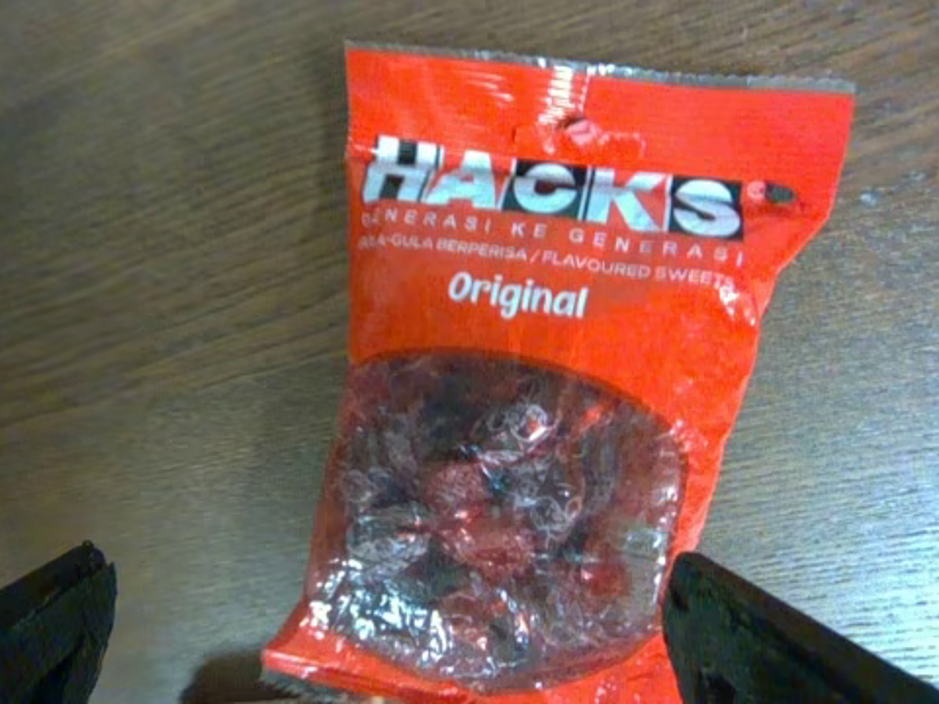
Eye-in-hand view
Along the approach axis only, how far from the fingertips to the orange pack at pixel (x=589, y=202) in inches? Round it. Number only.
3
To grab the orange pack at pixel (x=589, y=202), do I steer left or right?
right
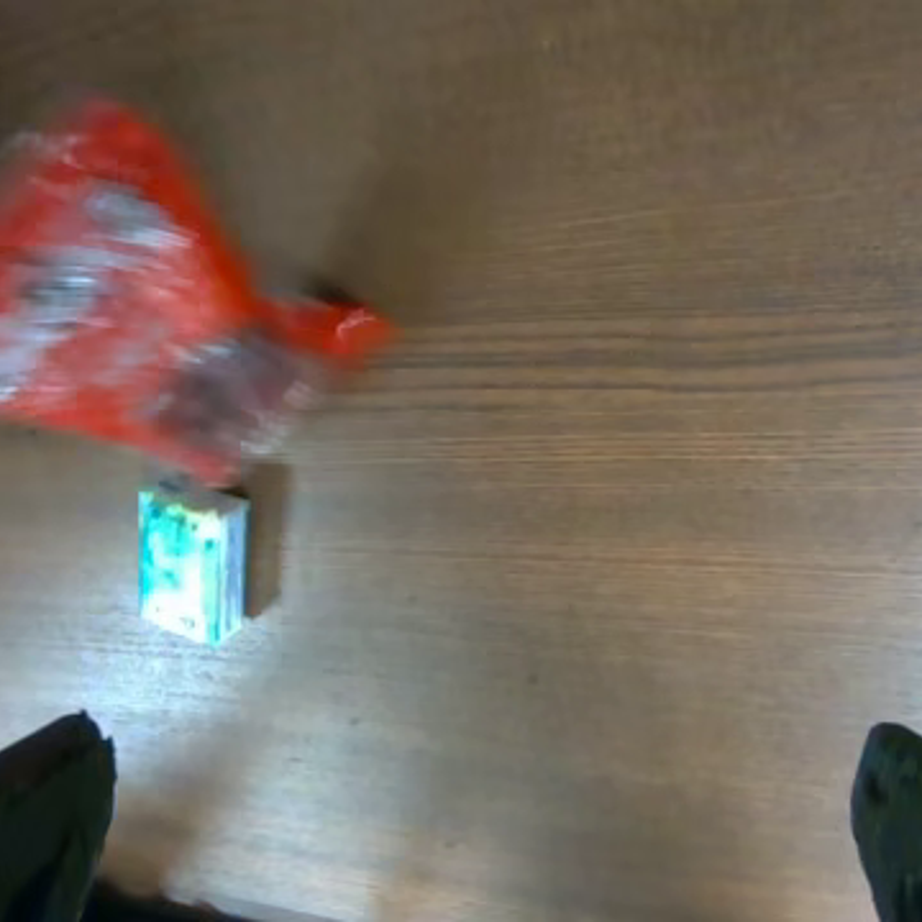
Along the approach axis only, how far from the fingertips to the red bag at pixel (x=108, y=336) in inches? Round it. Number only.
8
To grab the red bag at pixel (x=108, y=336), do I steer left or right?
left
